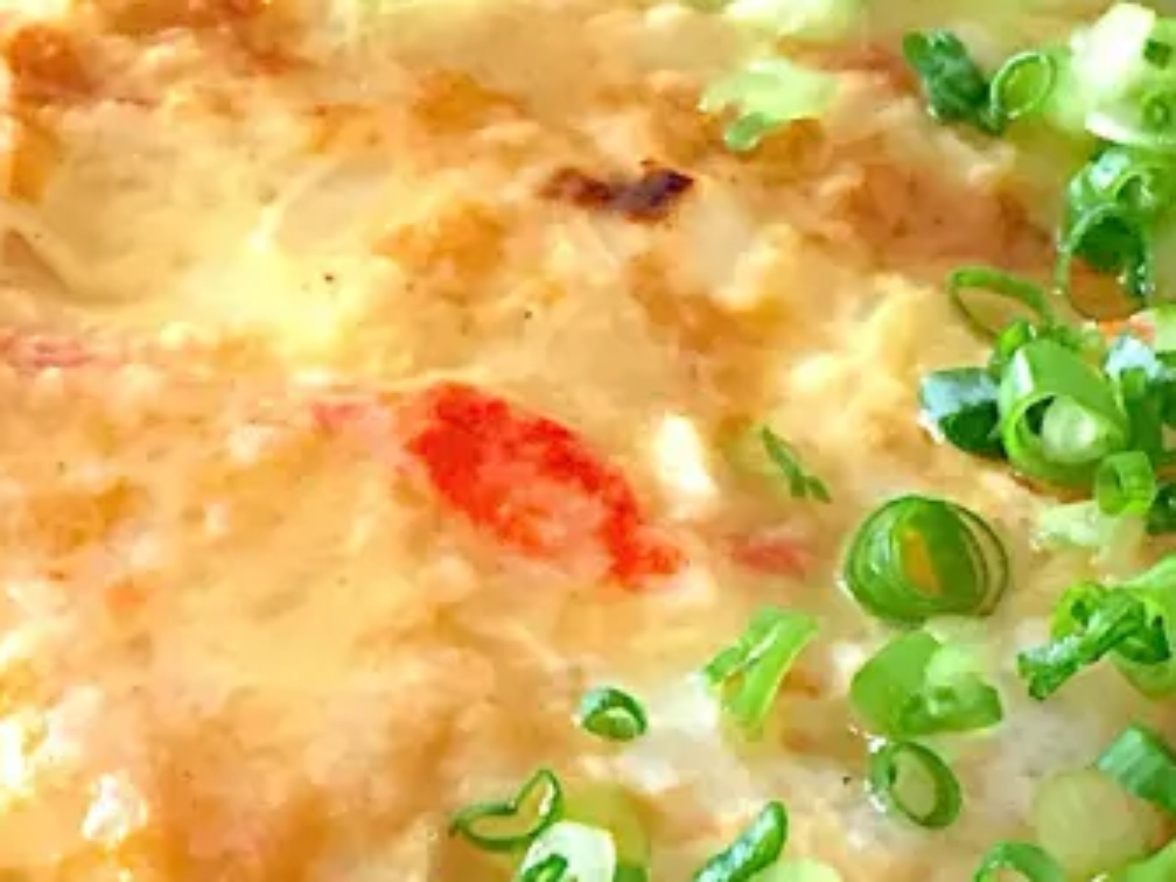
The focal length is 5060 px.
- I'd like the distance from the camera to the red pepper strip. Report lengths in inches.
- 10.0 inches.
